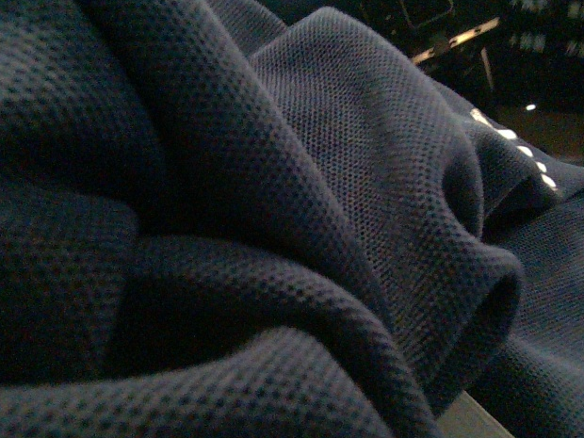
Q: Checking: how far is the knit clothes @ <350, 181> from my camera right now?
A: approximately 6.9 centimetres
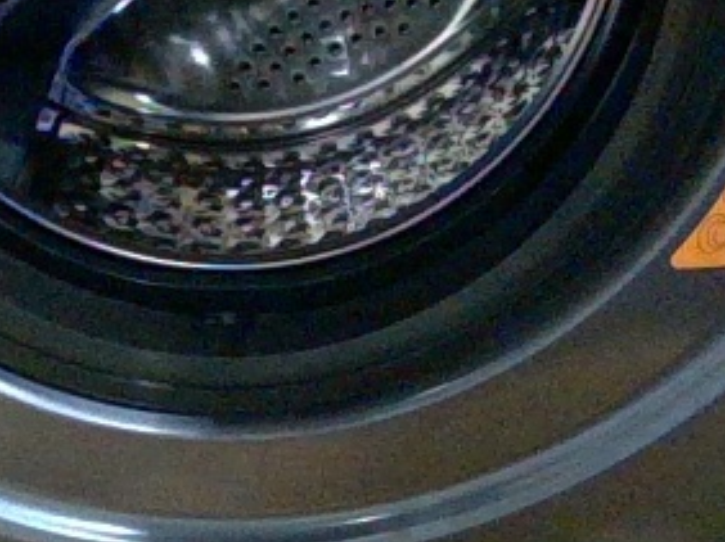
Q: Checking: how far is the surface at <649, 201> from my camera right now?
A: approximately 42.7 centimetres
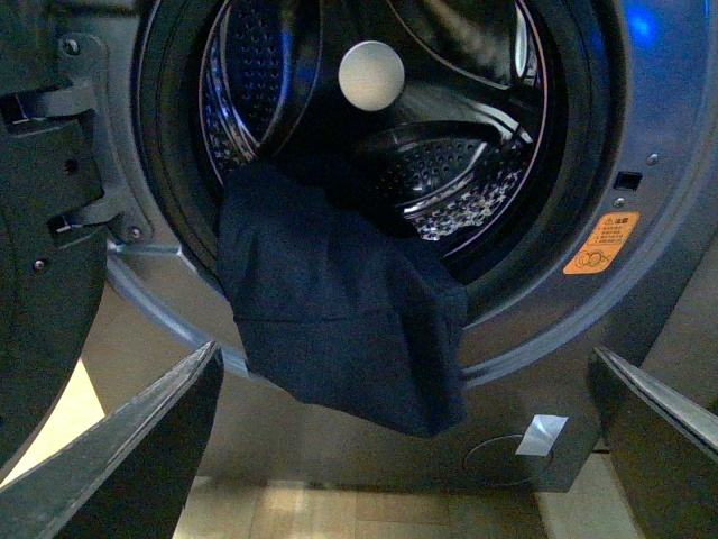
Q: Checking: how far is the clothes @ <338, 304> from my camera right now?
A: approximately 42.7 centimetres
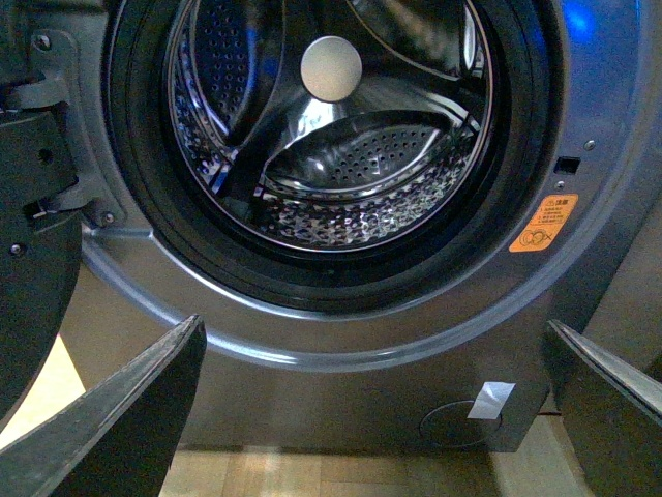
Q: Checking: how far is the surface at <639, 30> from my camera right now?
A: approximately 29.2 centimetres
